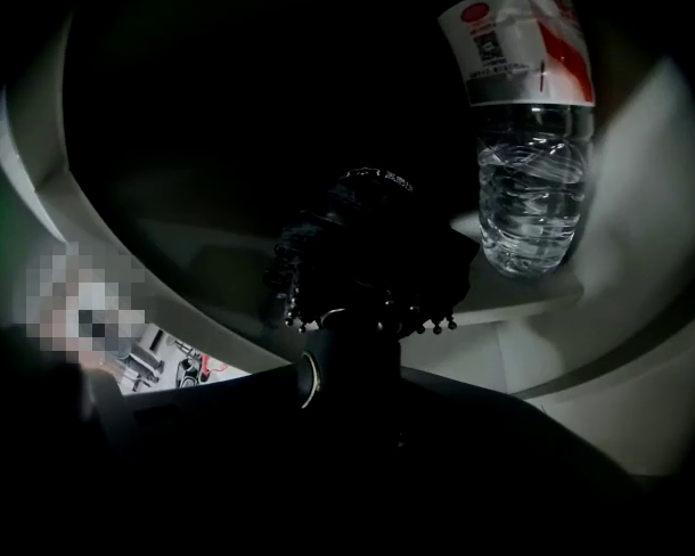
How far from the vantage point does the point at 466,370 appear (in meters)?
0.239

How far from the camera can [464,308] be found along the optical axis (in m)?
0.120

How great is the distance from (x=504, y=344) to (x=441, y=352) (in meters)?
0.112

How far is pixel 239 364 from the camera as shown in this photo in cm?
13.1

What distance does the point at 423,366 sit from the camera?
28.1 centimetres

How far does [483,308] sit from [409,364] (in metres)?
0.230

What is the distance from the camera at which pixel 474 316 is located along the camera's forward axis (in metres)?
0.115

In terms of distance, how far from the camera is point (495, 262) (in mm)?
109

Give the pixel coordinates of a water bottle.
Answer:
(532,176)

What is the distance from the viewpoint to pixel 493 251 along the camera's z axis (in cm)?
10.4

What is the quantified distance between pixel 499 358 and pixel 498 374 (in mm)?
28

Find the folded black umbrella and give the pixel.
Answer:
(366, 254)

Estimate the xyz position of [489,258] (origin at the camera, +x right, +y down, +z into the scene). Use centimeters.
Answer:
(11.3, -1.5, 11.3)

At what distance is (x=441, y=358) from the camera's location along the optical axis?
27.4 centimetres

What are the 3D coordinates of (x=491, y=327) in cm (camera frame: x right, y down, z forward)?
(26.6, 9.4, 25.6)

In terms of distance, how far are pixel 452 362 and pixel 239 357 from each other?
1.046 feet
